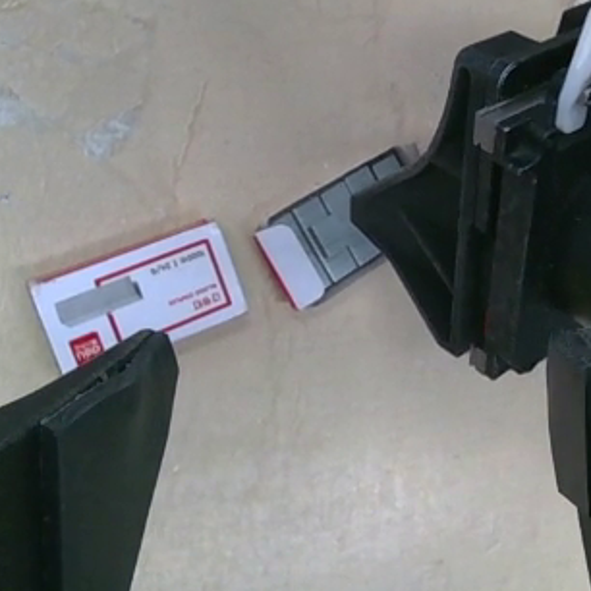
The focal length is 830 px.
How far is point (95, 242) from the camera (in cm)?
30.4
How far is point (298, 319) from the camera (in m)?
0.34
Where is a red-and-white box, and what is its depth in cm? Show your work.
Position in the image: (159, 286)
Endpoints: (45, 330), (233, 266)
Size in the image = sqrt((233 - 45)^2 + (330 - 266)^2) = 199 px
True size ≈ 6.8 cm
Distance = focal length * true size / size in the image = 830 * 6.8 / 199 = 28.4 cm
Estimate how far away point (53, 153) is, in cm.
29.9
